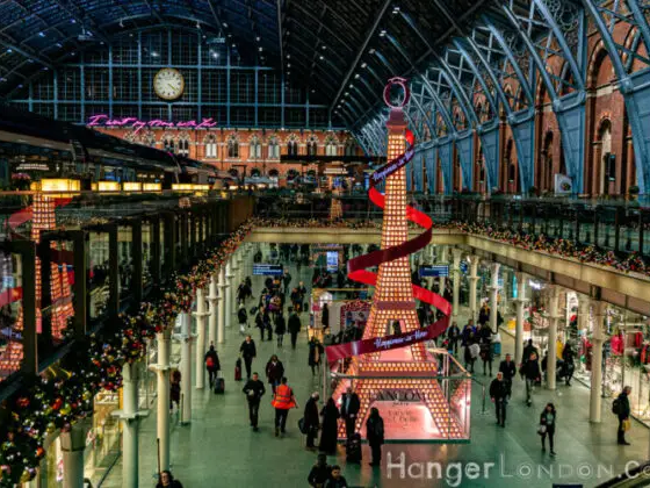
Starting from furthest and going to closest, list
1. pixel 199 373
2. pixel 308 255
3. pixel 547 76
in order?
pixel 308 255, pixel 547 76, pixel 199 373

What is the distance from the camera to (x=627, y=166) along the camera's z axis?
26.0 m

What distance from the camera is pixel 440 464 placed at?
15173mm

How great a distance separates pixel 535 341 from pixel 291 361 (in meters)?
9.40

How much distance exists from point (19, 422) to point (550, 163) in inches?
1238

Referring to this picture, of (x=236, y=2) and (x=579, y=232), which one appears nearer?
(x=579, y=232)

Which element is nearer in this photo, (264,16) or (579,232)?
(579,232)

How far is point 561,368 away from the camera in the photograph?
906 inches

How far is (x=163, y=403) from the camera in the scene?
13.8 meters

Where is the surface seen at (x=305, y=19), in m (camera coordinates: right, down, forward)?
(-1.34, -15.72, 52.03)

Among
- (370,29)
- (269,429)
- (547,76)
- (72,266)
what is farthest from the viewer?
(370,29)

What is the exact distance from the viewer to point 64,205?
28.8 feet

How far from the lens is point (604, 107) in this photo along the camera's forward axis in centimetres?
2754

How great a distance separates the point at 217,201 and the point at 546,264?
9.74 metres

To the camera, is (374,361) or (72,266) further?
(374,361)

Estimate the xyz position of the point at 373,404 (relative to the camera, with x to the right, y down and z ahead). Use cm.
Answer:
(111, 371, 1716)

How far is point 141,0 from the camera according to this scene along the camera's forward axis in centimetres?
7324

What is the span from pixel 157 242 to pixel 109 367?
3992 millimetres

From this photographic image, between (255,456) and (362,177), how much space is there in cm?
4308

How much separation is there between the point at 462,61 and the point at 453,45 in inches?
106

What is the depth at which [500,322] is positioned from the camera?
31639 millimetres

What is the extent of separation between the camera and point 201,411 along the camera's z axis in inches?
738

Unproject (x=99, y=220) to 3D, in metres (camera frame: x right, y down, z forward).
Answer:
(-2.75, -0.29, 9.05)
